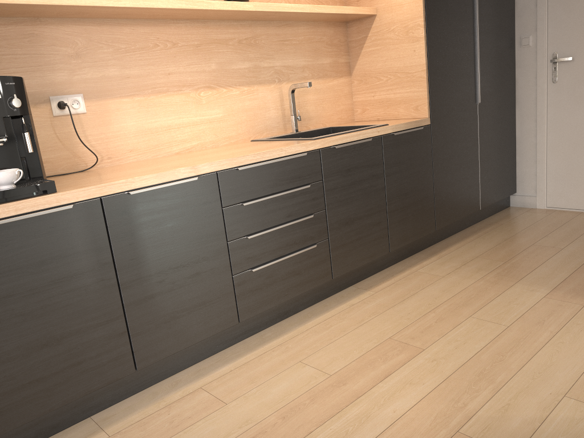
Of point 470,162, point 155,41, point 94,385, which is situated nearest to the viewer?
point 94,385

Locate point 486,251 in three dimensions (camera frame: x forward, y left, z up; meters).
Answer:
(3.15, -1.21, -0.20)

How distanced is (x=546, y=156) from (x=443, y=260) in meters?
1.46

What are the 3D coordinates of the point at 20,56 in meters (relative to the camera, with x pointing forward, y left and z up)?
(2.10, 1.13, 0.68)

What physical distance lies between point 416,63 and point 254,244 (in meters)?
1.63

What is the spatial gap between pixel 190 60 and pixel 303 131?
817 mm

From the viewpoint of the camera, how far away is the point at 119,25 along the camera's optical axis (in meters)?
2.37

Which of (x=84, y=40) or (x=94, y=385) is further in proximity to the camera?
(x=84, y=40)

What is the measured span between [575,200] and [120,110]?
10.7 ft

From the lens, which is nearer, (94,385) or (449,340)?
(94,385)

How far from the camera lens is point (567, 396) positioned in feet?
5.56

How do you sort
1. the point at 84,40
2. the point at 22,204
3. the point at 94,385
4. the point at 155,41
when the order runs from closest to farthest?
the point at 22,204 → the point at 94,385 → the point at 84,40 → the point at 155,41

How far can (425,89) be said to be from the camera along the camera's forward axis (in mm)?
3095

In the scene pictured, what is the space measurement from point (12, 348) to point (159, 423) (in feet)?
1.83

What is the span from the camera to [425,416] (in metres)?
1.68

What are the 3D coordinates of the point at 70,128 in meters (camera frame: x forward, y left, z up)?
(2.26, 0.99, 0.41)

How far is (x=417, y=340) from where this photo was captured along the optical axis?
2.17m

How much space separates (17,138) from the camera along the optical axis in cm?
172

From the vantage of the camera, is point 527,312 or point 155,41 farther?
point 155,41

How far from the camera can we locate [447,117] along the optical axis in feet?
10.8

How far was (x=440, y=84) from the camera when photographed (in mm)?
3181

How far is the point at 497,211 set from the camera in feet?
13.1

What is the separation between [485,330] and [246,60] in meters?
1.89
